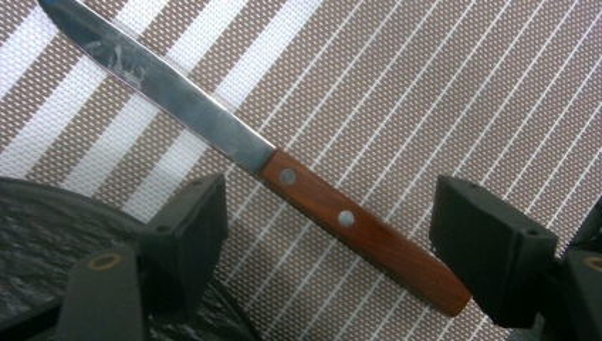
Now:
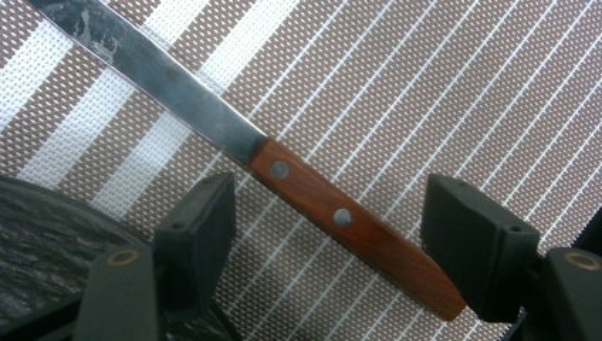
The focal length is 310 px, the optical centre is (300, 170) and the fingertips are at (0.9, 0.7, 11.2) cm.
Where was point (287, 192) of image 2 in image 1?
[294, 196]
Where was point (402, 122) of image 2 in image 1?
[398, 131]
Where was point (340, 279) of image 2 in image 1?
[347, 279]
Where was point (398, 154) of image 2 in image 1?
[395, 160]
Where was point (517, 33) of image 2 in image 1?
[507, 36]
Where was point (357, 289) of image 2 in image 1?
[364, 288]
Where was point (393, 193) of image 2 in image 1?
[393, 197]
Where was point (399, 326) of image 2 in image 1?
[406, 324]
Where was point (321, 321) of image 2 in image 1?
[331, 321]
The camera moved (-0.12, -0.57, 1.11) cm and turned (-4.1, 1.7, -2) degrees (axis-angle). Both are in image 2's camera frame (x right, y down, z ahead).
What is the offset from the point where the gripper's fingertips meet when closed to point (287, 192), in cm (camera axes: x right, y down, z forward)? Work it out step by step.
Match in image 1: (294, 196)
Lens distortion: small, but the parallax is too slight for a reliable depth
Estimated depth ≈ 10.4 cm
Right of the camera = (x - centre x) * depth / focal length = (287 - 300) * 10.4 / 310 = -0.4 cm
Down from the camera = (y - centre y) * depth / focal length = (192 - 170) * 10.4 / 310 = 0.7 cm
Offset = (right, down, depth) - fingertips = (-0.4, 0.7, 10.4) - (0.9, 0.7, 11.2) = (-1.3, 0.0, -0.8) cm
Would the fingertips close on that exact spot? yes
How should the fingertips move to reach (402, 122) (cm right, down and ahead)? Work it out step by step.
Match in image 1: (398, 131)
Lens distortion: small
Corrected for the turn = (398, 131) rotated by (4.1, -1.7, 2) degrees = (391, 112)
Parallax in x = 391 - 402 = -11 px
Pixels from centre = 391 - 300 = 91 px
Depth = (focal length * move right - pixels from centre * move ahead) / parallax = (310 * (-0.12) - 91 * 1.11) / (-11) = (-37.2 - 101.01) / (-11) = -138.21 / (-11) = 12.6 cm
Right of the camera = (x - centre x) * depth / focal length = (402 - 300) * 12.6 / 310 = 4.1 cm
Down from the camera = (y - centre y) * depth / focal length = (122 - 170) * 12.6 / 310 = -2.0 cm
Offset = (right, down, depth) - fingertips = (4.1, -2.0, 12.6) - (0.9, 0.7, 11.2) = (3.2, -2.7, 1.4) cm
Would the fingertips close on that exact spot? no
